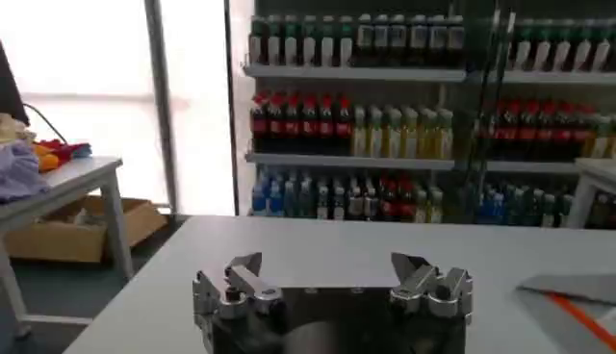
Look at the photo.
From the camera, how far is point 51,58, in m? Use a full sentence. The estimated depth of point 51,58 from the camera is 1.94m.
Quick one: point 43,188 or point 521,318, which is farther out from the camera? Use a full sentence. Ranking point 521,318 and point 43,188 by depth, the farther comes out as point 43,188.
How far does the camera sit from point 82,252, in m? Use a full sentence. Seen from the camera, point 82,252 lies at a depth of 1.72m.
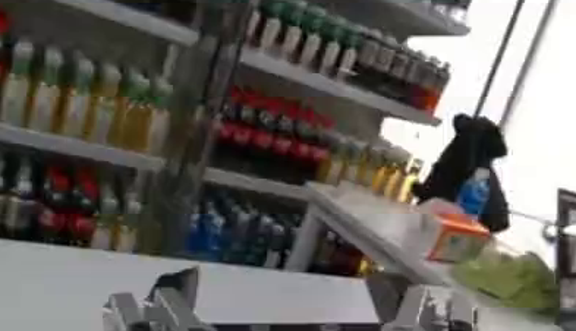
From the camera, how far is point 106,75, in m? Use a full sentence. The estimated depth of point 106,75 from the camera is 1.21m.
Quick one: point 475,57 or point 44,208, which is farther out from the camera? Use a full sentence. Ranking point 44,208 and point 475,57 by depth, the farther comes out as point 475,57.
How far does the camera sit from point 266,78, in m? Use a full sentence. Seen from the camera, point 266,78 lies at a depth of 1.71m.
